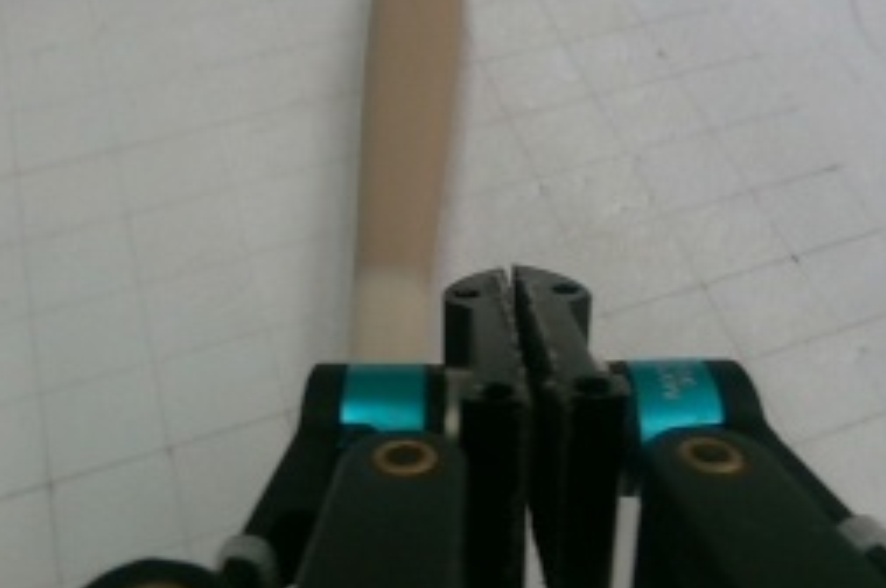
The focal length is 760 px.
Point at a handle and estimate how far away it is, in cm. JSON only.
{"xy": [411, 57], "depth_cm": 18.4}
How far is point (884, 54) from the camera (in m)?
0.197
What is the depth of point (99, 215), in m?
0.171
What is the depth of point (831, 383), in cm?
15.3
